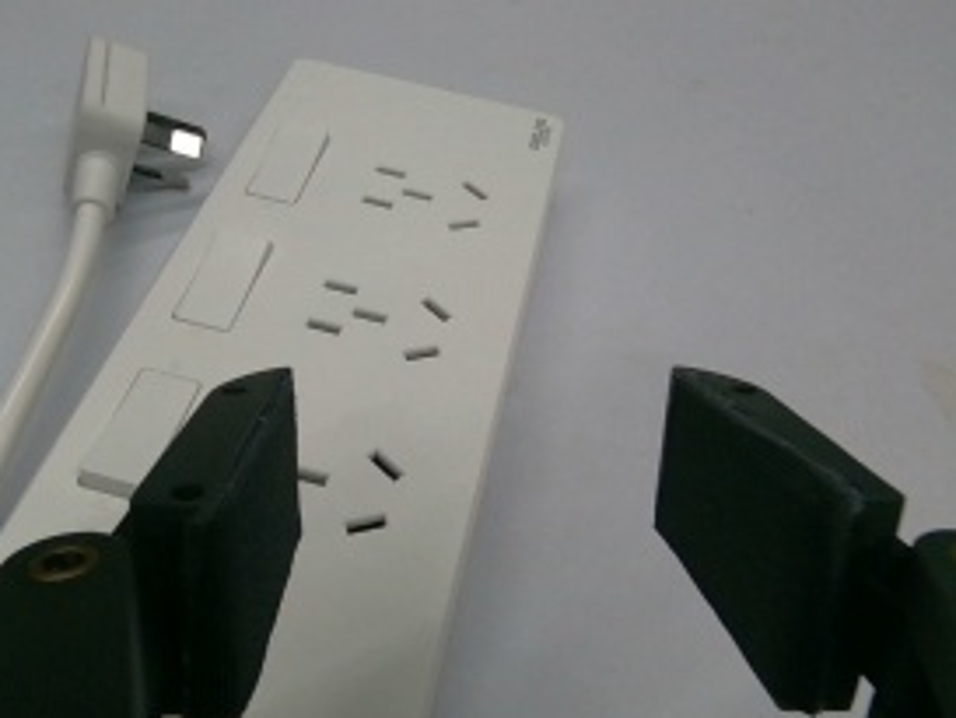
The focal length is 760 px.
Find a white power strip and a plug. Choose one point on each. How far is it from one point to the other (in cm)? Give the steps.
White power strip: pixel (351, 267), depth ~ 18.4 cm
Plug: pixel (117, 127), depth ~ 19.8 cm
Difference in the image plane ~ 7.5 cm
Depth difference = 19.8 - 18.4 = 1.4 cm
Straight-line distance = sqrt(difference in the image plane**2 + depth difference**2) = sqrt(7.5**2 + 1.4**2) = 7.6 cm
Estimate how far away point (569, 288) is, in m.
0.22
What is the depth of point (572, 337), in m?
0.21
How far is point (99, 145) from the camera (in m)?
0.20
